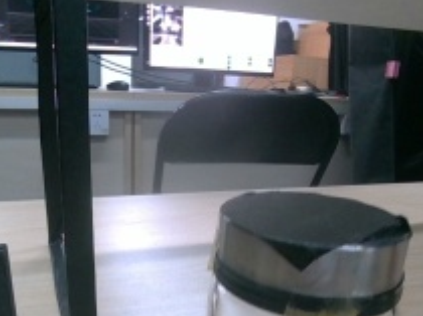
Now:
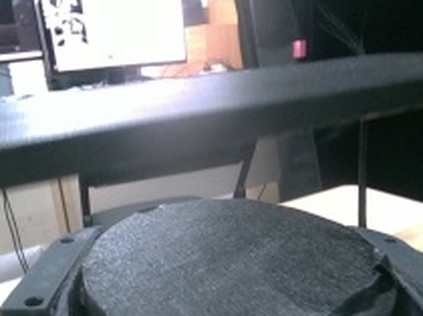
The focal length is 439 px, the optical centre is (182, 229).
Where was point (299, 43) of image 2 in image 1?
[393, 63]
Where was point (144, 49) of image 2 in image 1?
[234, 57]
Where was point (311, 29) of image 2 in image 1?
[408, 50]
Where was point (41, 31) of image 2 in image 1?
[141, 27]
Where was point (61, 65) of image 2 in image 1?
[153, 61]
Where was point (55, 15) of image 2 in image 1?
[157, 13]
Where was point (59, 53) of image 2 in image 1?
[153, 50]
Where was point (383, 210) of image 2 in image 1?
out of view
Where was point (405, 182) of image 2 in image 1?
out of view
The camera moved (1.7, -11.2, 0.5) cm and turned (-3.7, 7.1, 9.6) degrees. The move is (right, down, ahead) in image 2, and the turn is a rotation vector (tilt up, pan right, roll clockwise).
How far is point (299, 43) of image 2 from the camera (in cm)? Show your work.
Match in image 1: (393, 63)
Lens distortion: small
With the camera's turn undone = (393, 63) rotated by (3.7, -7.1, -9.6) degrees = (303, 10)
Disparity in y = 10 − 43 = -33 px
Pixels from centre = 10 − 229 = -219 px
Depth = (focal length × move down − pixels from centre × move ahead) ÷ disparity = (439 × (-11.2) − (-219) × 0.5) ÷ (-33) = (-4916.8 − (-109.5)) ÷ (-33) = -4807.3 ÷ (-33) = 145.7 cm
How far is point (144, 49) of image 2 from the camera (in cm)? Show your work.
Match in image 1: (234, 57)
Lens distortion: small
With the camera's turn undone = (234, 57) rotated by (3.7, -7.1, -9.6) degrees = (148, 22)
Disparity in y = 22 − 49 = -27 px
Pixels from centre = 22 − 229 = -207 px
Depth = (focal length × move down − pixels from centre × move ahead) ÷ disparity = (439 × (-11.2) − (-207) × 0.5) ÷ (-27) = (-4916.8 − (-103.5)) ÷ (-27) = -4813.3 ÷ (-27) = 178.3 cm
